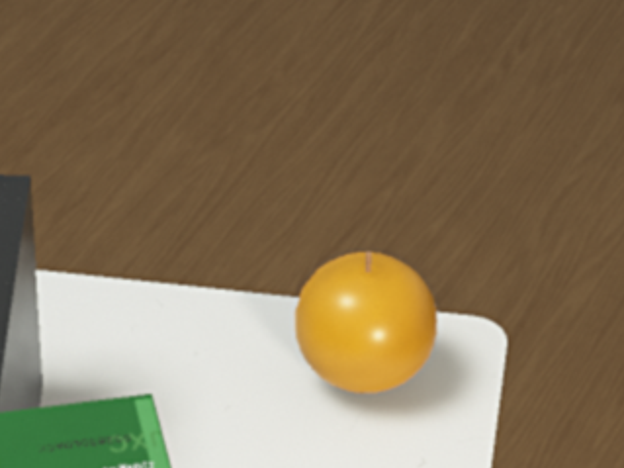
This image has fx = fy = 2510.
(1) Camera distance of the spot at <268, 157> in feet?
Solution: 8.8
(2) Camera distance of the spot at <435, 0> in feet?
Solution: 9.6
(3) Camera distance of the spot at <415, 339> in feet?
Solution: 3.7
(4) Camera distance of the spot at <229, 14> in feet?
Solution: 9.5
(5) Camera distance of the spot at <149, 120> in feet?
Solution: 8.9
